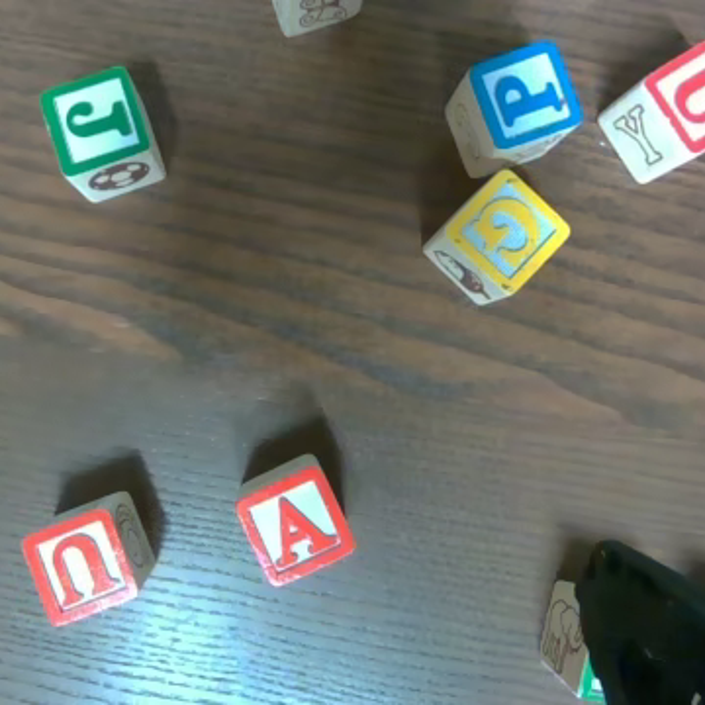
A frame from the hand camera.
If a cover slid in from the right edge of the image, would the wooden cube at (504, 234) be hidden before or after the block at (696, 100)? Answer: After.
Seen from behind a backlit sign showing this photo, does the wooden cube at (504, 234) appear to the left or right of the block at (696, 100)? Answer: Right.
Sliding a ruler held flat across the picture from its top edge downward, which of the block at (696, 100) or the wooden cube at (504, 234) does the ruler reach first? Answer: The block.
